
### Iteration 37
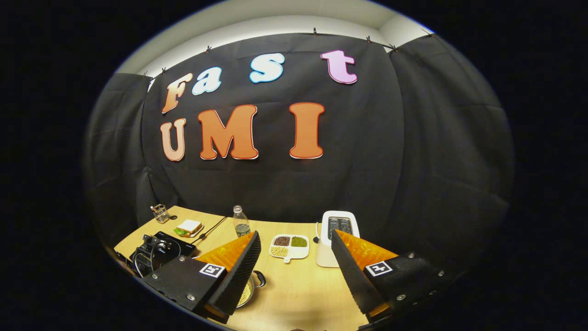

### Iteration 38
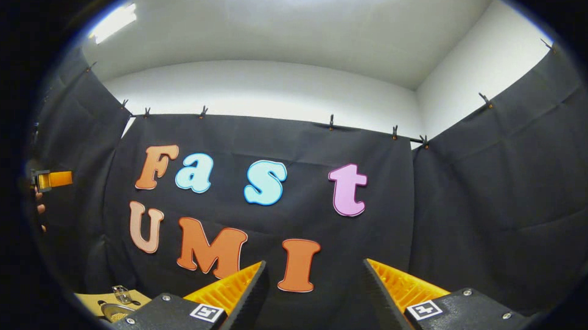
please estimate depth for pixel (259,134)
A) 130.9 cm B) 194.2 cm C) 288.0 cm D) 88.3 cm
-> D
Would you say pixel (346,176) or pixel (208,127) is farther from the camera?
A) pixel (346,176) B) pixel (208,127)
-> B
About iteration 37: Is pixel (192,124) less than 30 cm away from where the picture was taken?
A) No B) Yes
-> A
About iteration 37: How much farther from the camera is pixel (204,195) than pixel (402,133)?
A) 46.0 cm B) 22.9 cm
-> B
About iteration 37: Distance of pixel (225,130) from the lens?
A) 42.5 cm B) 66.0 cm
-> B
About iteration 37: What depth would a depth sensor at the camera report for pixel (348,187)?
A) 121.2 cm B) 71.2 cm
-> B
